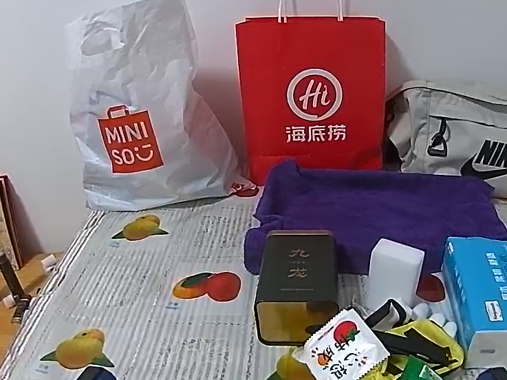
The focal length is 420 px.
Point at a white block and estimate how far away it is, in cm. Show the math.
Location: (395, 264)
Endpoints: (368, 273), (418, 283)
Size in pixels = sqrt((418 - 368)^2 + (283 - 273)^2) = 51 px
Physical size ≈ 5.3 cm
Distance = focal length * physical size / size in pixels = 420 * 5.3 / 51 = 43.6 cm
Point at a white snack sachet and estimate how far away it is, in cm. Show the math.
Location: (346, 350)
Endpoints: (313, 374), (372, 329)
Size in pixels = sqrt((372 - 313)^2 + (374 - 329)^2) = 74 px
Physical size ≈ 6.6 cm
Distance = focal length * physical size / size in pixels = 420 * 6.6 / 74 = 37.5 cm
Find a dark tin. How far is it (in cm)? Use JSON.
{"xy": [298, 285], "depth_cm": 40.8}
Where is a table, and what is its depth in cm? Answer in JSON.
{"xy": [195, 364], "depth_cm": 40.7}
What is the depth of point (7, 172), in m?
0.763
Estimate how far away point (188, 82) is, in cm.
54.2
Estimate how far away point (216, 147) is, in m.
0.636
